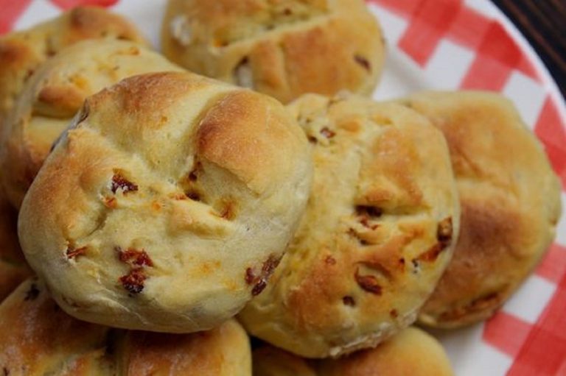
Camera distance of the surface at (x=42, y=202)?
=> 0.360 meters.
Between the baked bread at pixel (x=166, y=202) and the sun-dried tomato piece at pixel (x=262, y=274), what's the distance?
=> 0.035 meters.
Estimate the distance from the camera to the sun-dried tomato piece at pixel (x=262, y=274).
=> 0.356 meters.
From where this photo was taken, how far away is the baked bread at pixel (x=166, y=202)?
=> 0.348 meters.
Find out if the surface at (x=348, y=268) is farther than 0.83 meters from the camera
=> No.
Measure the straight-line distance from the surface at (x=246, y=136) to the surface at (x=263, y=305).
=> 0.065 meters.
